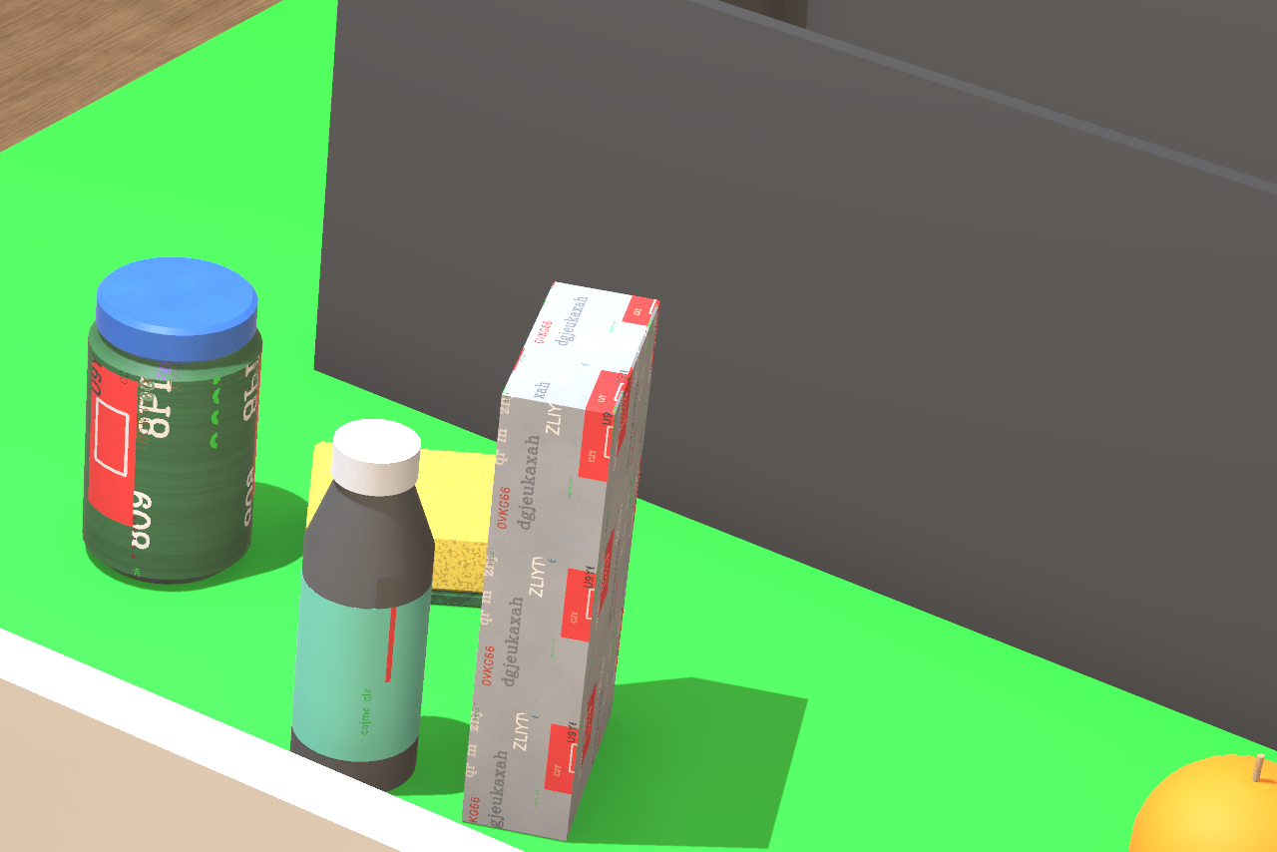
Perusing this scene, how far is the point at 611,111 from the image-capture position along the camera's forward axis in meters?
1.439

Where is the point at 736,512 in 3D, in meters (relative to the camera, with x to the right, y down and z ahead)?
(0.039, 0.035, 1.484)

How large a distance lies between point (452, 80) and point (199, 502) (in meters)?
0.206

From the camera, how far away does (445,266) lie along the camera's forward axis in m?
1.513

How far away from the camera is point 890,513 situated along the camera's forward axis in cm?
144.5

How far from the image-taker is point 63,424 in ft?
4.962

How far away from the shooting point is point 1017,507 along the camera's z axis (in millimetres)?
1413

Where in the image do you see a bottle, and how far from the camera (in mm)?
(365, 610), 1271 mm

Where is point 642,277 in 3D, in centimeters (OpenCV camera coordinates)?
(0.2, -5.9, 146.3)

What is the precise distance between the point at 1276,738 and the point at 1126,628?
0.229 ft

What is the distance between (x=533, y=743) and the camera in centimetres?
128.2

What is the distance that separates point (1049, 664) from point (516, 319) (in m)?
0.260

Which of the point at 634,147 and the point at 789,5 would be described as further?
the point at 789,5

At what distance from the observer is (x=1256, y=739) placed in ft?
4.586

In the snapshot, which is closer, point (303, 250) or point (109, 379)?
point (109, 379)

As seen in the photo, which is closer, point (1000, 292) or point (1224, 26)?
point (1000, 292)

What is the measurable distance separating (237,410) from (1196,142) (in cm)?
57.3

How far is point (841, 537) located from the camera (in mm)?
1462
